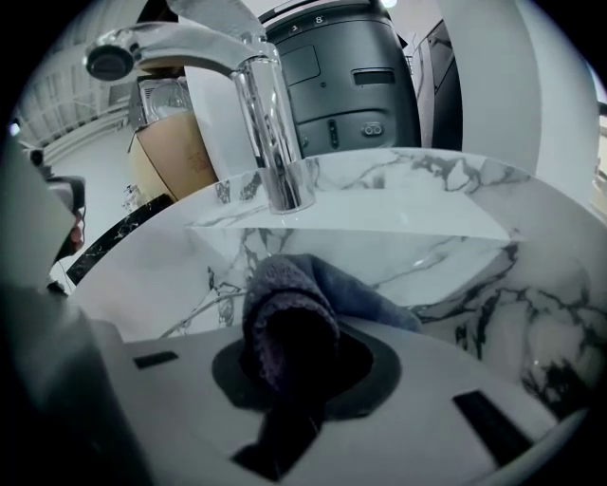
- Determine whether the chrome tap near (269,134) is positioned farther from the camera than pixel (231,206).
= Nope
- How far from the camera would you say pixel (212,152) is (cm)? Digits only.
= 46.6
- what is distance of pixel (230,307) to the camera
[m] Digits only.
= 0.208
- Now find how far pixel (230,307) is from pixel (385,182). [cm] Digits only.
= 27.5
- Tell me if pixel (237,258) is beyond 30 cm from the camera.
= Nope
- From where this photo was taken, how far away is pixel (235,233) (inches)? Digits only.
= 5.5
